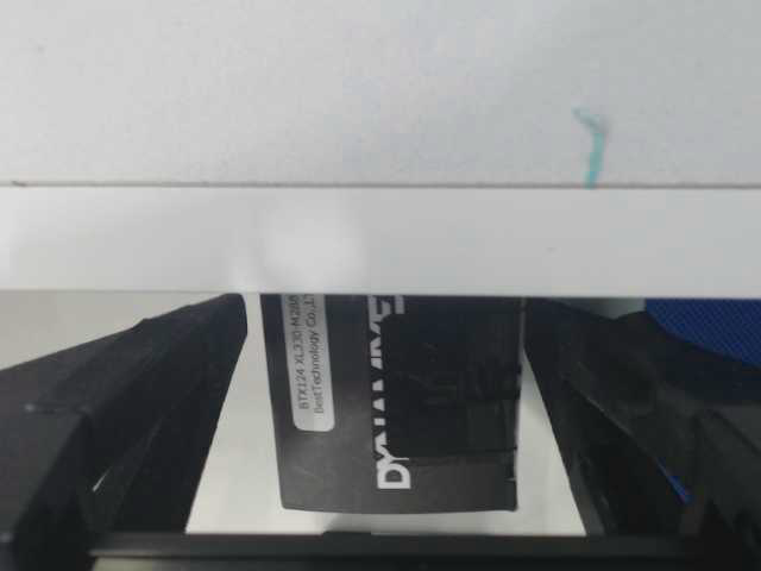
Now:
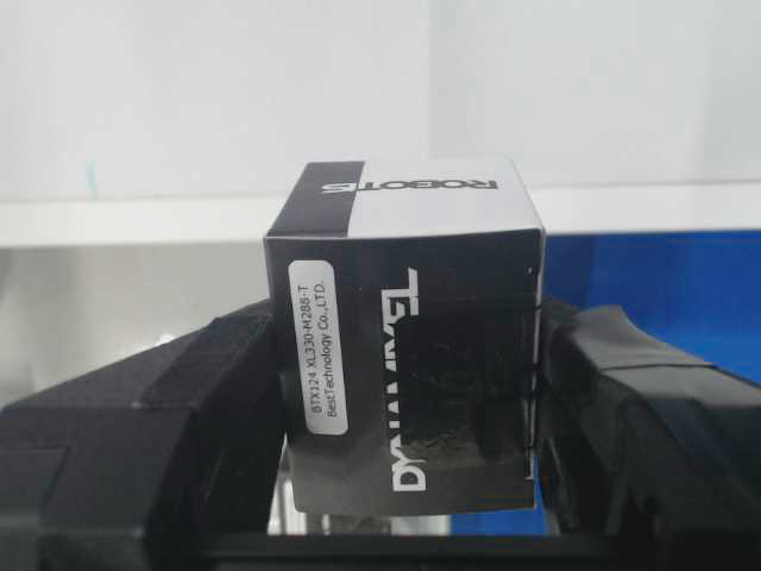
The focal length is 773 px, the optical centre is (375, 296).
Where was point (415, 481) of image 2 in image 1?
moved
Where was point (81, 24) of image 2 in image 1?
out of view
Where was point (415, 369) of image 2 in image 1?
moved
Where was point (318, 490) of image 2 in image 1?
moved
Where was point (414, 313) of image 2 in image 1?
moved
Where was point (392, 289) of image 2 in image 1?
moved
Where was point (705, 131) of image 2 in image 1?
out of view
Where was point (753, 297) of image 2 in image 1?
out of view
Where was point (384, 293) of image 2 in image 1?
moved
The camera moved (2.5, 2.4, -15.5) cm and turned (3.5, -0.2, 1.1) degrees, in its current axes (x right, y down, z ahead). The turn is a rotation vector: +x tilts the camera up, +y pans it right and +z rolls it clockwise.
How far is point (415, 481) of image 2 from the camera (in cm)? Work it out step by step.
Match in image 1: it moved, so can't triangulate
Estimated depth ≈ 14.5 cm
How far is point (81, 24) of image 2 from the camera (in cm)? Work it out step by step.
Match in image 1: out of view, so can't triangulate
Estimated depth ≈ 24.1 cm
